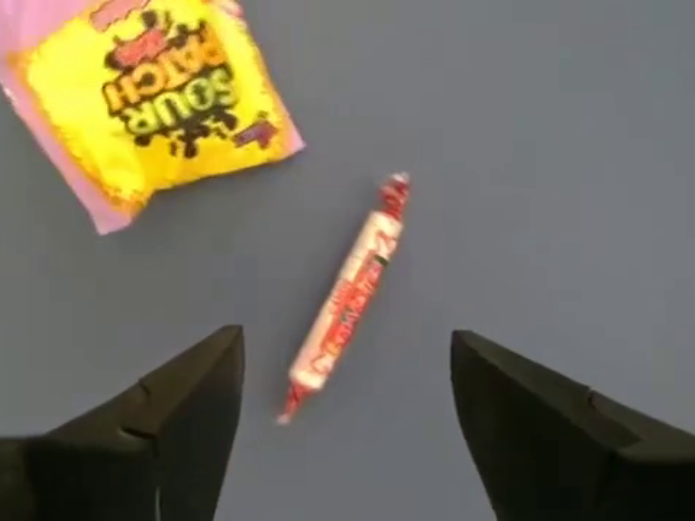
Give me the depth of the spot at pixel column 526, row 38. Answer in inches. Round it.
7
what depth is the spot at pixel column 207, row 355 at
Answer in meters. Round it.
0.08
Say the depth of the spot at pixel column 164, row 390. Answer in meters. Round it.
0.07
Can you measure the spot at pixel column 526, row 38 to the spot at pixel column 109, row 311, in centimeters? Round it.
17
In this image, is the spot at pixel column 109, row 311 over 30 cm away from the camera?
no
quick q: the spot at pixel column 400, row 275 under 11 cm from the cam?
no
